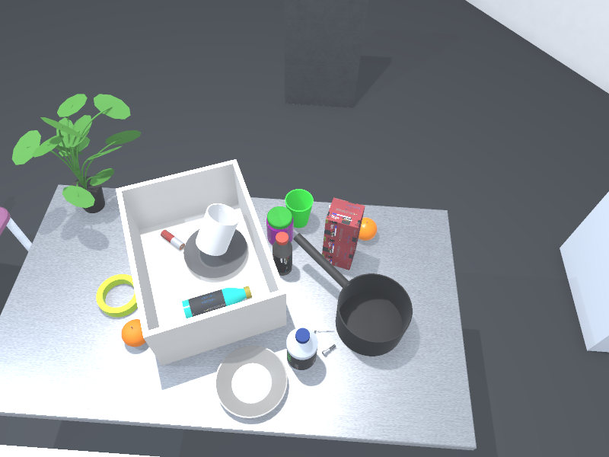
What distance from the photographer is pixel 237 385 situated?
1092mm

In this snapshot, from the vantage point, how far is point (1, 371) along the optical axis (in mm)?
1101

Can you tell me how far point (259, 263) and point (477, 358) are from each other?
1.11m

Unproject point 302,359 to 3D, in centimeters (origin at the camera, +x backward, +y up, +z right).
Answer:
(-104.7, -28.1, -0.4)

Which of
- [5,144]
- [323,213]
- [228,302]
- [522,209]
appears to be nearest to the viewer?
[228,302]

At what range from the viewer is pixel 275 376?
1.10 meters

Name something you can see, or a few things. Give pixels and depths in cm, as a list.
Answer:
- box (342, 232): 114.0 cm
- cup (299, 203): 133.4 cm
- jar (279, 223): 122.4 cm
- bottle (301, 349): 102.9 cm

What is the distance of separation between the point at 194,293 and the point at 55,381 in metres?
0.36

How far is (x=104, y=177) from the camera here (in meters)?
1.25

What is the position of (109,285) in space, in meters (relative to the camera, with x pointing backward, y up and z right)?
(-1.207, -0.140, -0.481)

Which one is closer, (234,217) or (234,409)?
(234,409)

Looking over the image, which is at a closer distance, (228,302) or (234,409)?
(234,409)

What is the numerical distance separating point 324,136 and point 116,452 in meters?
1.71

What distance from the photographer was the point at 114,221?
1.33 metres

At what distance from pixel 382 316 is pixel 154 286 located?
57.1cm

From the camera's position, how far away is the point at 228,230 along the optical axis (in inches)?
46.62

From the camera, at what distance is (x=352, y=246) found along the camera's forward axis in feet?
3.85

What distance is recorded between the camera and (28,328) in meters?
1.16
